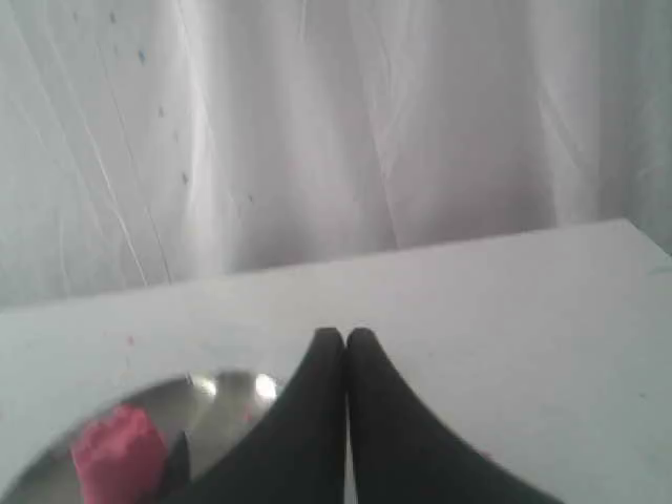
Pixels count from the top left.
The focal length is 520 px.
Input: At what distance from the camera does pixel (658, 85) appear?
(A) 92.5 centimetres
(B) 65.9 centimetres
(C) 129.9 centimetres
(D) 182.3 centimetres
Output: (B)
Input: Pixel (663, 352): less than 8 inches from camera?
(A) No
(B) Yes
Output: (A)
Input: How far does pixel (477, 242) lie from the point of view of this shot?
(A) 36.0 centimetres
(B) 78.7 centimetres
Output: (B)
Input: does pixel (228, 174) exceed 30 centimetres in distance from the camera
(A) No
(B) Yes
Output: (B)
